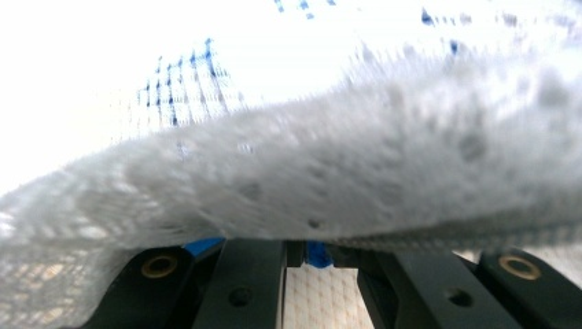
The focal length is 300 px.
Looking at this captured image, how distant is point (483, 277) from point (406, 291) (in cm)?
1.6

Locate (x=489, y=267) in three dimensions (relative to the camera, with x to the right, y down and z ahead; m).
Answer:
(0.040, 0.021, 0.059)

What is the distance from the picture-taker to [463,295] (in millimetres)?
54

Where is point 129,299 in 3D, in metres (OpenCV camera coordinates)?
(-0.028, 0.024, 0.052)

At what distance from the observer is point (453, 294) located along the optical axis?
0.06 meters

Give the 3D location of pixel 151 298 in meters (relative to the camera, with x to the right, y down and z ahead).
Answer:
(-0.024, 0.023, 0.052)

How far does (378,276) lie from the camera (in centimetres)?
7.3

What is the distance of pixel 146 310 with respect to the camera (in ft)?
0.16

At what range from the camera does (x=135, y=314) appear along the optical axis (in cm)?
4.9

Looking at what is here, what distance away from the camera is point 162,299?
0.169ft

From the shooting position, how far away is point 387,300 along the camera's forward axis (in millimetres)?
69

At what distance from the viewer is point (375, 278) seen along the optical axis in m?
0.07

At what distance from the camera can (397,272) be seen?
0.203 ft
